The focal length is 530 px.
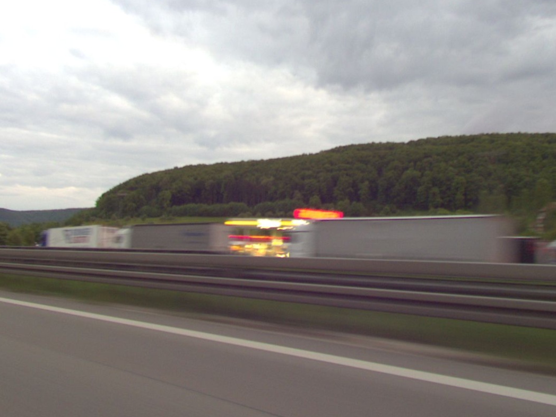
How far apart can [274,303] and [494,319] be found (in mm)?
4972

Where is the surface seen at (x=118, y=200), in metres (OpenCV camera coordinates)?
(-16.58, -0.77, 54.76)

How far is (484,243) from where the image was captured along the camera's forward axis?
3145cm

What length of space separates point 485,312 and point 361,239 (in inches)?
1218

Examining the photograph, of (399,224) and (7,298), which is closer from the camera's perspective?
(7,298)

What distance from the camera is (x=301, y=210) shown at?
6654 cm

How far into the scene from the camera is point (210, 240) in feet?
157

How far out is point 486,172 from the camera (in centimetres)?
2916

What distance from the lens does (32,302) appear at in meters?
11.8

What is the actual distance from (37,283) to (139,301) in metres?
5.37

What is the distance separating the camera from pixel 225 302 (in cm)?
1126

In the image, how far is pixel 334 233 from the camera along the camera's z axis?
1530 inches

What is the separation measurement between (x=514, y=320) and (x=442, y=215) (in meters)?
28.1

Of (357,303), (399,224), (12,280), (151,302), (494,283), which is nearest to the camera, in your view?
(357,303)

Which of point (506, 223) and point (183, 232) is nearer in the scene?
point (506, 223)

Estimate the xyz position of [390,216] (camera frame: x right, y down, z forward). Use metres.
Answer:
(7.60, 0.53, 35.93)

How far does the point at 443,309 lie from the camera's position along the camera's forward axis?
6875mm

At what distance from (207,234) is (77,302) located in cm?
3652

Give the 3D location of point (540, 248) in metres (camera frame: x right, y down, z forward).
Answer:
(22.13, 3.30, 44.74)

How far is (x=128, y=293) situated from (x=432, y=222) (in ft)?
81.7

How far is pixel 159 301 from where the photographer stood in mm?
11723

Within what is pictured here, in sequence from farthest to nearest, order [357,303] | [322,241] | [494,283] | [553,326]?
[322,241]
[494,283]
[357,303]
[553,326]

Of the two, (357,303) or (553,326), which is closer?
(553,326)
